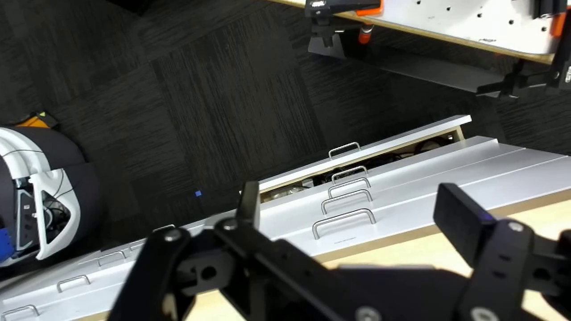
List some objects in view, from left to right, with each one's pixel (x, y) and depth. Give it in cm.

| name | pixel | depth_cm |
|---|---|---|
| white drawer cabinet | [402, 192] | 66.7 |
| white perforated board | [509, 25] | 41.7 |

